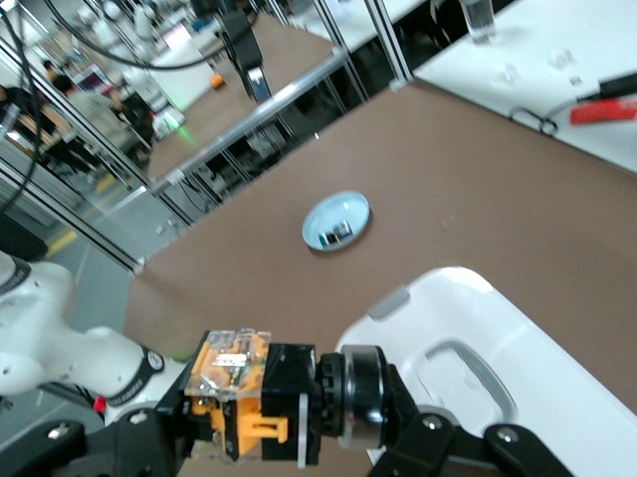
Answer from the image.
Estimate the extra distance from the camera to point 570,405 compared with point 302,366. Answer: around 22.6 cm
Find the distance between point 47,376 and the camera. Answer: around 56.1 cm
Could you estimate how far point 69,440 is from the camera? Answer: around 9.8 cm
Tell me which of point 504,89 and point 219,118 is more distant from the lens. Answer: point 219,118
